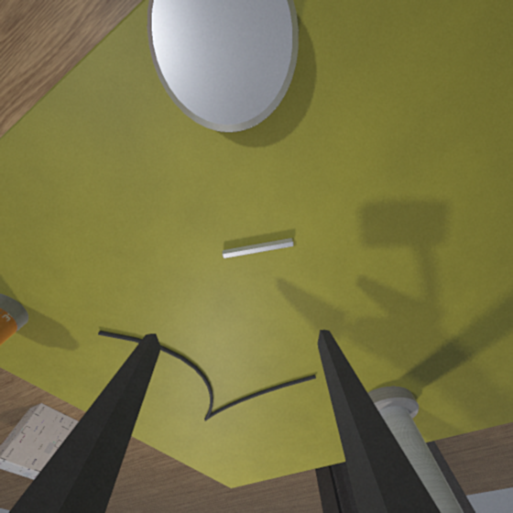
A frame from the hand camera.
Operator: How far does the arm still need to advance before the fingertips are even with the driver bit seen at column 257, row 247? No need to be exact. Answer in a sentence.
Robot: Ignoring sideways offset, the driver bit seen at column 257, row 247 is ahead of the fingertips along the gripper's pointing direction by 12 cm.
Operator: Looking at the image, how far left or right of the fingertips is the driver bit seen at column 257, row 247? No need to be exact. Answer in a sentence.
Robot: Laterally, the driver bit seen at column 257, row 247 lies away from the gripper tips by 1 cm to the right.
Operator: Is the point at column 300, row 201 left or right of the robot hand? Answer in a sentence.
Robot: Relative to the end effector, the point at column 300, row 201 falls on the right.
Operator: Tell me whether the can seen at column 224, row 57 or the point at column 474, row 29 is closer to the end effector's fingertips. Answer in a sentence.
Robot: Among the can seen at column 224, row 57 and the point at column 474, row 29, the end effector's fingertips are closer to the can seen at column 224, row 57.
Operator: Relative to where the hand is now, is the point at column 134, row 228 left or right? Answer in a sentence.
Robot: Relative to the gripper, the point at column 134, row 228 is on the left.
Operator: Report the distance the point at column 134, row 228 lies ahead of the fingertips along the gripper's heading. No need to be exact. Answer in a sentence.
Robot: In the gripper's forward direction, the gap from the tips to the point at column 134, row 228 measures 12 cm.
